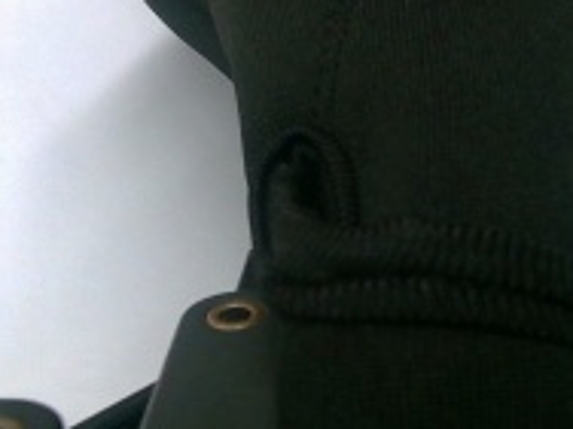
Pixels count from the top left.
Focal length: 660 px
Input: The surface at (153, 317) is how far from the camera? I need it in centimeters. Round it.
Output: 16 centimeters
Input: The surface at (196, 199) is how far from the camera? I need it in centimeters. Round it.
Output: 17 centimeters
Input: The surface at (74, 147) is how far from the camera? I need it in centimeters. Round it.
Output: 18 centimeters
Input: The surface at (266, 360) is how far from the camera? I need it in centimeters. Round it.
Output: 7 centimeters
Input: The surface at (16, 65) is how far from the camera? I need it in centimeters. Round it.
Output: 19 centimeters
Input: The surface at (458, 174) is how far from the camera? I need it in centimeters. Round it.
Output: 7 centimeters
